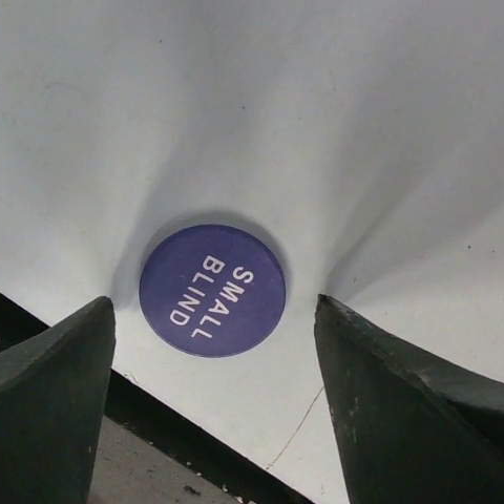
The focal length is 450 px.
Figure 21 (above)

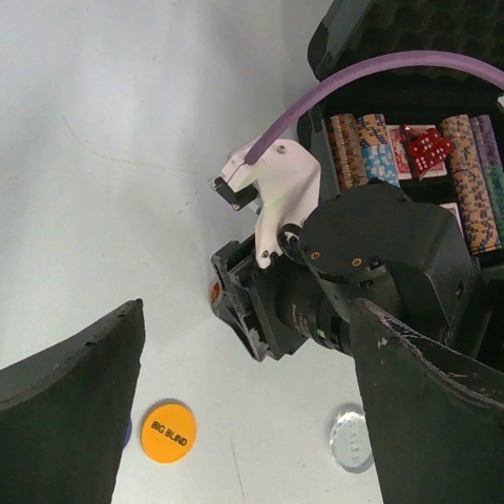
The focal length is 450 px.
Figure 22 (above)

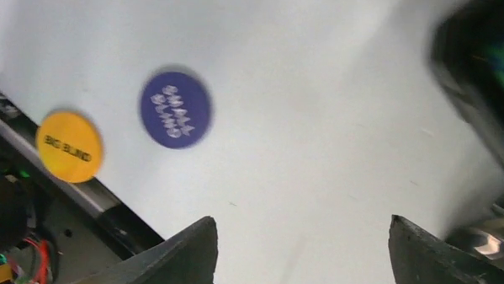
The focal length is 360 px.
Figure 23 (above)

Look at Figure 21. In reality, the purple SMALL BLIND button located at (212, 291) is 4.8 cm wide.
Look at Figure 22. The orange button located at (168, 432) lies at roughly 37.6 cm from the camera.
